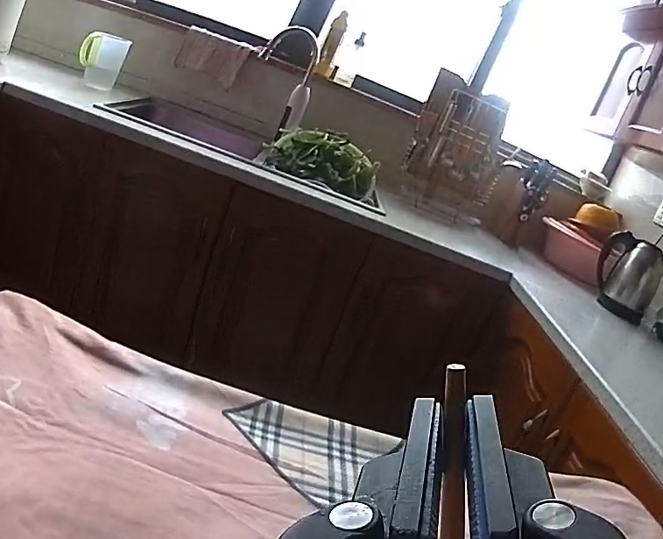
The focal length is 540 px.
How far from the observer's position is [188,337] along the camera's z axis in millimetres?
1384

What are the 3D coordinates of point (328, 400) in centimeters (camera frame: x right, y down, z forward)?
(-1.4, 35.3, 144.1)

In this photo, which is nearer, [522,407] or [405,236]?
[522,407]

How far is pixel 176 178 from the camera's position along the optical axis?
124.1 centimetres

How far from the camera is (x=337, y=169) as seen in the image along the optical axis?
145.3cm

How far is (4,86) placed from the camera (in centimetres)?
116.2

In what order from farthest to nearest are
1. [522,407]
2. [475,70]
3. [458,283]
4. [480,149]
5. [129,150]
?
[475,70], [480,149], [458,283], [129,150], [522,407]

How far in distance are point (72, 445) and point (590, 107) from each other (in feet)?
6.198

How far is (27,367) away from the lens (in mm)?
439

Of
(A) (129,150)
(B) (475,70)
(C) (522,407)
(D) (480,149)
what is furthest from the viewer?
(B) (475,70)

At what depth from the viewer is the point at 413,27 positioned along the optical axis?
5.997 ft

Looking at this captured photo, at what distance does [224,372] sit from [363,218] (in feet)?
1.818

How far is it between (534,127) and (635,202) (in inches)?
19.08

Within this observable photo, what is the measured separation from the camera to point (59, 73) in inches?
58.50

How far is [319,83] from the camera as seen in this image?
5.539 feet

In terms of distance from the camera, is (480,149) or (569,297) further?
(480,149)

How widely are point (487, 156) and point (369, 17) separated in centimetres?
70.4

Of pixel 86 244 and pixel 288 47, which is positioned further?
pixel 288 47

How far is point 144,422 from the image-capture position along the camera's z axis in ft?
1.468

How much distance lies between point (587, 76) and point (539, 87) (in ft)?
0.647

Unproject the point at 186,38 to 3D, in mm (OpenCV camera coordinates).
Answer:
(-507, -749, 1638)

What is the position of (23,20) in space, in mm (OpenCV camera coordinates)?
(-1201, -895, 1626)

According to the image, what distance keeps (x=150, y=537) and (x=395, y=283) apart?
1.036m
